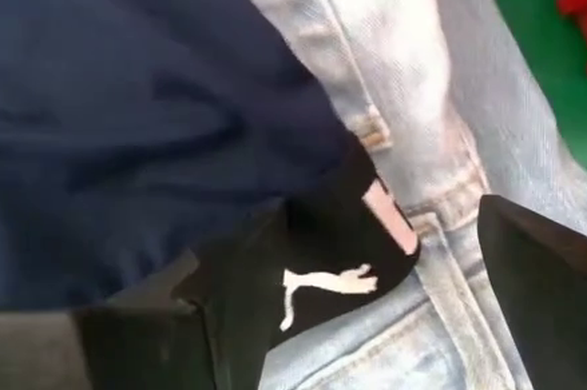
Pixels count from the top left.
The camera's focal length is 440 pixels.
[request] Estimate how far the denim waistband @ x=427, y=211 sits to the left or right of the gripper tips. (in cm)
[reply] right: 1.8 centimetres
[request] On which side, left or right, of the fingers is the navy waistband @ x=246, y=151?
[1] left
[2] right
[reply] [1]
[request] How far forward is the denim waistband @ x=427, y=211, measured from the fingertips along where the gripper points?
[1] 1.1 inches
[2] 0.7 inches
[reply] [1]
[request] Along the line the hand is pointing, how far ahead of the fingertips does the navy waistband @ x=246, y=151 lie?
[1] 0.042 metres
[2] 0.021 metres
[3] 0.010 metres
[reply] [2]
